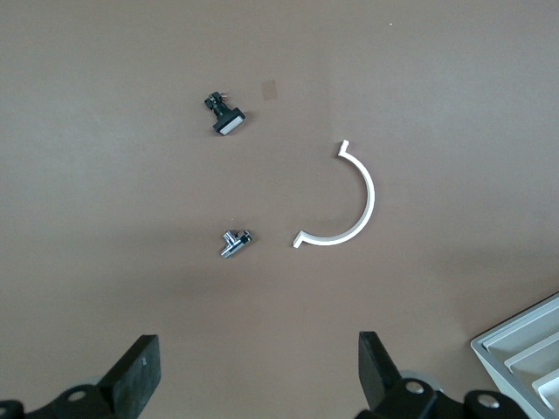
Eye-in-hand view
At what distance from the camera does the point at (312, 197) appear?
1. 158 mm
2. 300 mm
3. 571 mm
3.
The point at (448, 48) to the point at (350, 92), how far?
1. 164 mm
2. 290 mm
1.
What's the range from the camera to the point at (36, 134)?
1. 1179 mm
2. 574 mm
2.
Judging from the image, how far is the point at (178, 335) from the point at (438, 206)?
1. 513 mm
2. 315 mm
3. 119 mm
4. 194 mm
1.
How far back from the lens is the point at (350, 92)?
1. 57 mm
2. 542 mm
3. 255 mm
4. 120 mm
2.
